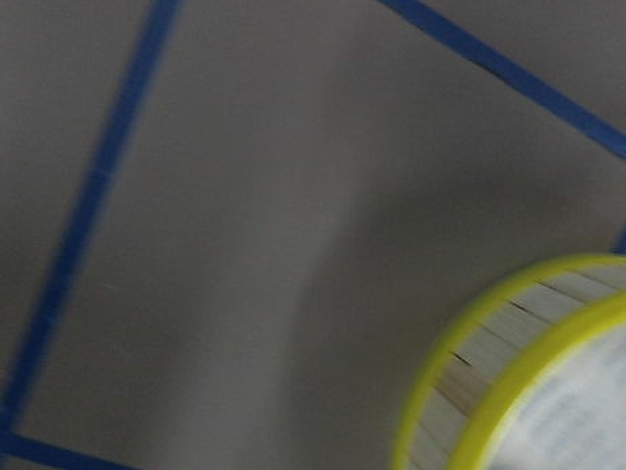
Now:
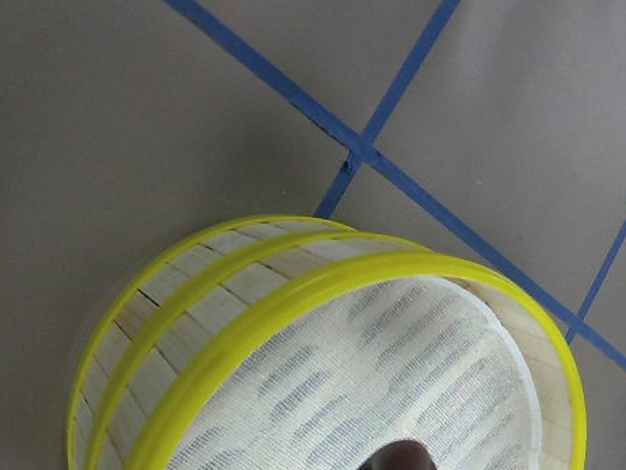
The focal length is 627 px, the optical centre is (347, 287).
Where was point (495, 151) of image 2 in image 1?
out of view
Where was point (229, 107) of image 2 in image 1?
[620, 185]
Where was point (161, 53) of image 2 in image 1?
[557, 148]
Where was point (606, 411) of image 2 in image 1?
out of view
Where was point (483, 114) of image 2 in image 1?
out of view
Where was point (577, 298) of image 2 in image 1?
out of view
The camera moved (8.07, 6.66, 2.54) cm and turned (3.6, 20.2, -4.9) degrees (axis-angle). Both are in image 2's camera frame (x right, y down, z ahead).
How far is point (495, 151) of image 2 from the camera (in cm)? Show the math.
In image 1: out of view, so can't triangulate
Depth by eye ≈ 40.7 cm
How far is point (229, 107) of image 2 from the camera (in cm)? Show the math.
In image 1: (620, 185)
Lens distortion: small
Corrected for the turn = (620, 185) rotated by (-3.6, -20.2, 4.9) degrees = (388, 245)
Parallax in x = 388 - 229 = 159 px
Pixels from centre = 388 - 347 = 41 px
Depth = (focal length · move right - pixels from centre · move ahead) / parallax = (627 · 8.07 - 41 · 2.54) / 159 = (5059.89 - 104.14) / 159 = 4955.75 / 159 = 31.2 cm
